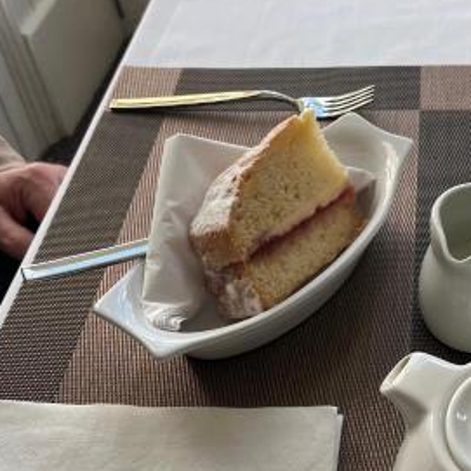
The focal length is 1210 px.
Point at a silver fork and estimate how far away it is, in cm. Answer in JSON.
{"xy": [298, 103], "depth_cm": 86.4}
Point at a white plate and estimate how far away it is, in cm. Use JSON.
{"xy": [306, 298], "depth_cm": 67.9}
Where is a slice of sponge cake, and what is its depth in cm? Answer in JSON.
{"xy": [273, 219], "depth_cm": 70.4}
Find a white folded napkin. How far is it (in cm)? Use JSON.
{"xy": [174, 226], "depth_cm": 71.1}
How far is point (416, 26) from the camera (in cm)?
94.7
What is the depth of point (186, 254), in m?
0.712
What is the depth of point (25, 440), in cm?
66.4
